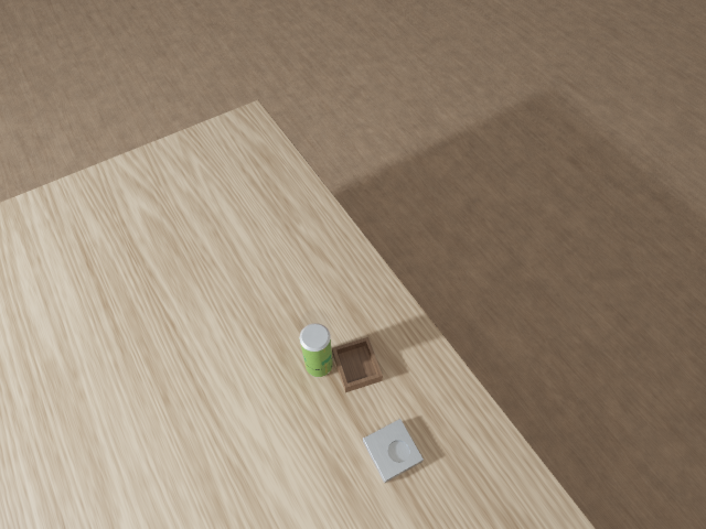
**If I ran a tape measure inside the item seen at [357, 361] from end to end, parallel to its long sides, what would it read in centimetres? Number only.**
7

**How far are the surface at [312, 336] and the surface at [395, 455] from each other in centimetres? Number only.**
25

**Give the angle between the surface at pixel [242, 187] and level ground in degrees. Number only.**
0

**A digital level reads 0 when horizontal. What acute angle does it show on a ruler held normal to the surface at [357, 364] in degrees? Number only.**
90

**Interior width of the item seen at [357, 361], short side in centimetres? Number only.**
6

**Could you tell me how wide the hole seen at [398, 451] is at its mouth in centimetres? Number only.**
4

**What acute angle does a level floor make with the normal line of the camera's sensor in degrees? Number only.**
58

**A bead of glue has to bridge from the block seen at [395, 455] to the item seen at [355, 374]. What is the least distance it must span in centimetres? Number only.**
8

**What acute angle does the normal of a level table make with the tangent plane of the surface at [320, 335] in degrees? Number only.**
89

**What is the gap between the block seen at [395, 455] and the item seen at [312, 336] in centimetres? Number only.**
14

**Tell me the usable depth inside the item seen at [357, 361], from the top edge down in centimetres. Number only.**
2

